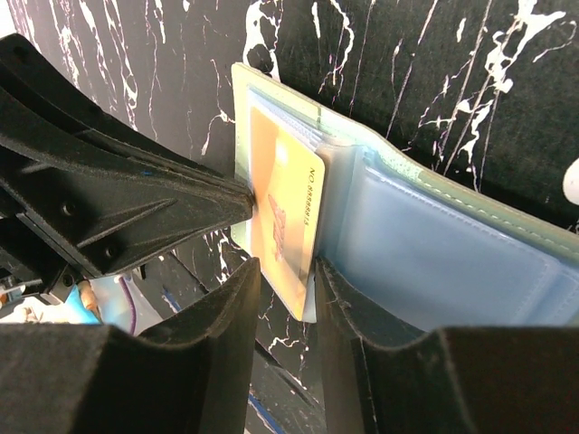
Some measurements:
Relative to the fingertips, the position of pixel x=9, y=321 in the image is lower.
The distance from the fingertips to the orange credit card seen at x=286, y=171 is 1.6 inches.
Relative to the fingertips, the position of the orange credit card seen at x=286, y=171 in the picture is higher.
